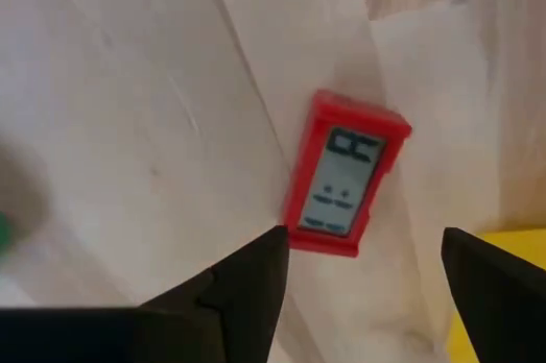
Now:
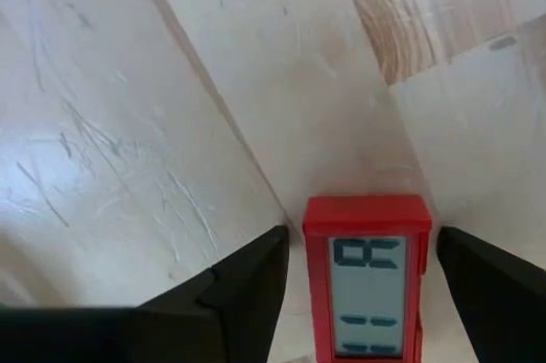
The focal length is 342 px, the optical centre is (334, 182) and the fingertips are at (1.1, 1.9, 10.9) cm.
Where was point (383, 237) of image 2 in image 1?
[370, 136]
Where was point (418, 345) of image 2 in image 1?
[362, 229]
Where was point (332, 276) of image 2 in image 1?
[320, 158]
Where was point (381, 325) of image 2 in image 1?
[341, 207]
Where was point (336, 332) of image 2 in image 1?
[305, 206]
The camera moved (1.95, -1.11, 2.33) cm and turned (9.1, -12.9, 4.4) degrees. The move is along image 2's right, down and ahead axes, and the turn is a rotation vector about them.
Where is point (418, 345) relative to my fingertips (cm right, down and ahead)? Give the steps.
Match in image 1: (362, 229)
Lens distortion: small
Corrected for the turn = (362, 229) rotated by (-9.1, 12.9, -4.4) degrees = (451, 284)
Disparity in y = 284 - 345 = -61 px
Pixels from centre = 284 - 182 = 102 px
Depth = (focal length * move down - pixels from centre * move ahead) / disparity = (342 * (-1.11) - 102 * 2.33) / (-61) = (-379.62 - 237.66) / (-61) = -617.28 / (-61) = 10.1 cm
Right of the camera = (x - centre x) * depth / focal length = (418 - 334) * 10.1 / 342 = 2.5 cm
Down from the camera = (y - centre y) * depth / focal length = (345 - 182) * 10.1 / 342 = 4.8 cm
From the fingertips = (right, down, depth) - fingertips = (2.5, 4.8, 10.1) - (1.1, 1.9, 10.9) = (1.4, 2.9, -0.8) cm
Is that point where the fingertips would close? no
